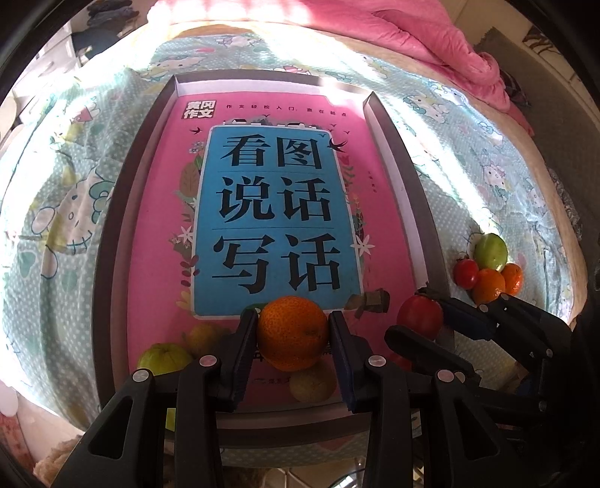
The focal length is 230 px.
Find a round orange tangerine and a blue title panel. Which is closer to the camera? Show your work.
Round orange tangerine: pixel (293, 332), depth ≈ 10.3 cm
Blue title panel: pixel (275, 222), depth ≈ 15.7 cm
Compare the depths: 10.3 < 15.7
Closer to the camera: round orange tangerine
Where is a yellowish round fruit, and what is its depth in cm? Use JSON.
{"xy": [202, 338], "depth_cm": 11.0}
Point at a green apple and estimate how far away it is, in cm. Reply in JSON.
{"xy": [162, 358], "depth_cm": 9.1}
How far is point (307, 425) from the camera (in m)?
0.106
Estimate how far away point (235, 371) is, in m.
0.073
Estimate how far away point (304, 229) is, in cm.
15.9
